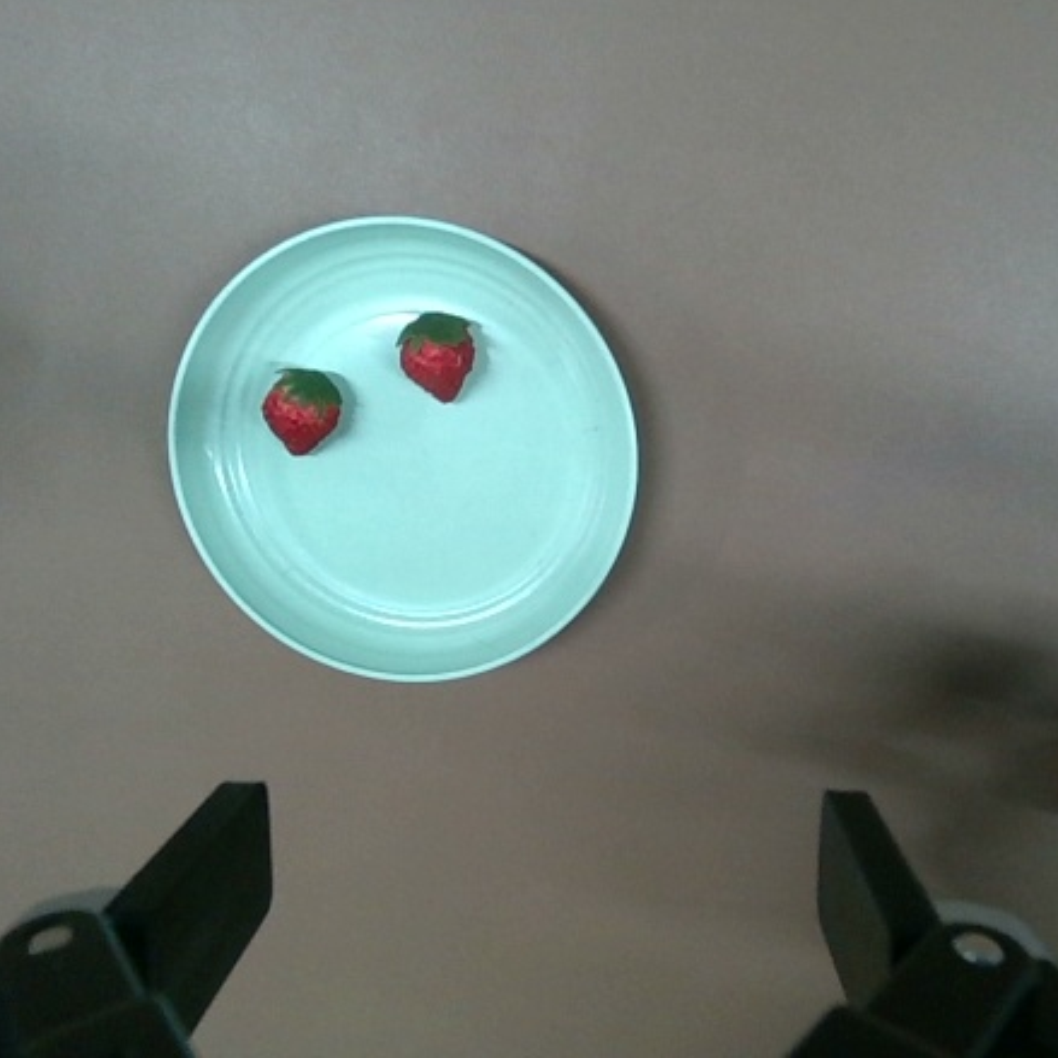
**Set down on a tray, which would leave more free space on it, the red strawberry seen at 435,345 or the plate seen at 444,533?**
the red strawberry

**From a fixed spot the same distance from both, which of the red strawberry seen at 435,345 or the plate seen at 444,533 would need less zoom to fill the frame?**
the plate

